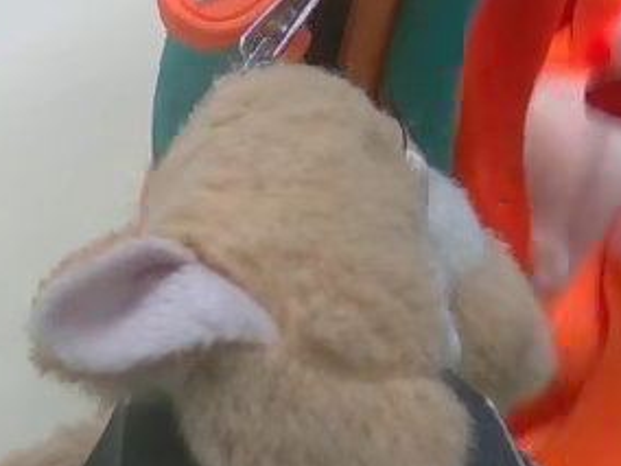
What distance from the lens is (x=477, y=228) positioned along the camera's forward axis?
11.7 centimetres

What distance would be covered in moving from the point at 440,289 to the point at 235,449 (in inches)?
1.07

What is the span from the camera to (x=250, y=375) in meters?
0.068

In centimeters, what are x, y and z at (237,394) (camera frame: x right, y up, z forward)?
(-0.6, -1.3, 6.8)

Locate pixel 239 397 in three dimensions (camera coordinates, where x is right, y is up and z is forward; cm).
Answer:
(-0.6, -1.3, 6.8)

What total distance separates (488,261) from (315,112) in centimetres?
3.3

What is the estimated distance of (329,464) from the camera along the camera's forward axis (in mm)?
64

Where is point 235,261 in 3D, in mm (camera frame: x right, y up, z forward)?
(-7, -2, 74)

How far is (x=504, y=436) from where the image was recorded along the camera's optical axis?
0.073 metres

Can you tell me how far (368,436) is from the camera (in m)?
0.066

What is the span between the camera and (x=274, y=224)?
0.079 meters

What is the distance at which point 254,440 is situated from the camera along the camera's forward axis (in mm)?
66

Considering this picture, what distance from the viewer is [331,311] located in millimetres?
72

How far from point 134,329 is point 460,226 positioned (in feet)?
0.178

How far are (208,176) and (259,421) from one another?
0.096 ft

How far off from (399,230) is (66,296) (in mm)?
32

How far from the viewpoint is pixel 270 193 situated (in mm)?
83
